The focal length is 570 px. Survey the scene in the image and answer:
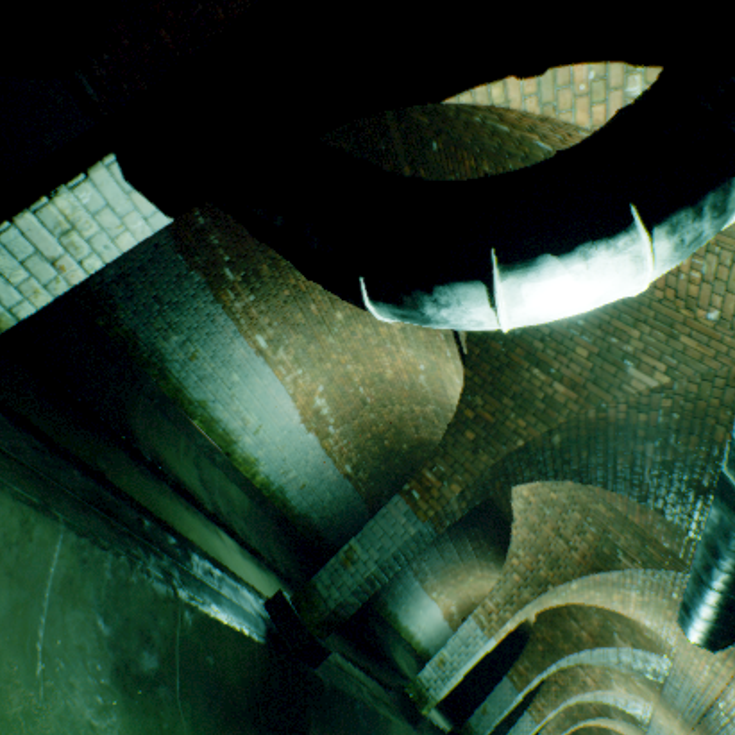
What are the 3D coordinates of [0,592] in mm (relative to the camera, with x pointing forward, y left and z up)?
(2715, 1677, -1009)

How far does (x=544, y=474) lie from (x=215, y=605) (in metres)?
4.00

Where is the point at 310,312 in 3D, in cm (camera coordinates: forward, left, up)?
(1035, 105, 106)

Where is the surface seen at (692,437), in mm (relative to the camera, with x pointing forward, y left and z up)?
(5748, -3170, -641)

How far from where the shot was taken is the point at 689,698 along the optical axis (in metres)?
12.5

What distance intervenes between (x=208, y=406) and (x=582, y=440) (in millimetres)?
6576

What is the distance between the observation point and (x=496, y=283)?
2.05m

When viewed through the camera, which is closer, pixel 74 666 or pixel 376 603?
pixel 74 666

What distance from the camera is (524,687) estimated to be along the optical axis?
46.3ft

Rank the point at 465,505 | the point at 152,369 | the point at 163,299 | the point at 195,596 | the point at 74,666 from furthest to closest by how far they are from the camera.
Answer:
1. the point at 152,369
2. the point at 163,299
3. the point at 465,505
4. the point at 195,596
5. the point at 74,666

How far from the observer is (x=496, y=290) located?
6.79ft

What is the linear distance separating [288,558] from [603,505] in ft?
23.4

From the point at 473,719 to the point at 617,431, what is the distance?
35.4ft

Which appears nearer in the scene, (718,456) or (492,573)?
(718,456)

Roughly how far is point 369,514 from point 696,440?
1108cm

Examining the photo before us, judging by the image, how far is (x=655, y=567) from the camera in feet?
29.1

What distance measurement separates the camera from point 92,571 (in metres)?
3.36

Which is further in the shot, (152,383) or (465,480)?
(152,383)

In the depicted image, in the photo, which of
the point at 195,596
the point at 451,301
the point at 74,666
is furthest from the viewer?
the point at 195,596

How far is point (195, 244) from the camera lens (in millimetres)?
8428

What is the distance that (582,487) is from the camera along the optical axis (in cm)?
940

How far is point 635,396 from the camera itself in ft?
18.2

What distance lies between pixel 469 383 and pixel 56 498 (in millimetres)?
4603
